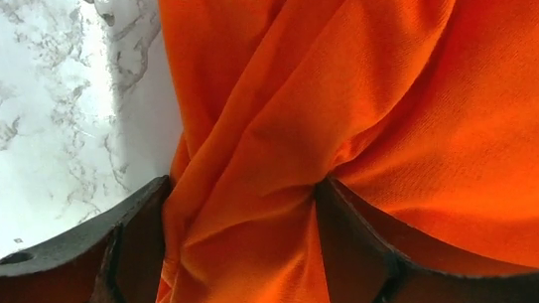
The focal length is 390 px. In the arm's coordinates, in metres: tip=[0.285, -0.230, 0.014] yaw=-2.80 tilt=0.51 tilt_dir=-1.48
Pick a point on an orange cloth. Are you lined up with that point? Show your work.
Orange cloth: at (366, 40)
Where the gripper would land: (241, 184)
Offset right in the picture ≈ 0.035 m
Offset up in the picture ≈ 0.057 m
Picture right, in the arm's axes = (cos(yaw), sin(yaw)) = (cos(-2.80), sin(-2.80)) = (-0.942, -0.335)
Picture up, in the arm's axes = (-sin(yaw), cos(yaw)) = (0.335, -0.942)
Move = offset right · picture right + offset up · picture up = 0.035 · (-0.942, -0.335) + 0.057 · (0.335, -0.942) = (-0.014, -0.065) m
Goal = tip + move = (0.285, -0.230) + (-0.014, -0.065) = (0.271, -0.295) m
Length of the move = √((-0.014)² + (-0.065)²) = 0.066 m
Lined up (within 0.02 m)? 0.066 ≥ 0.02, so no
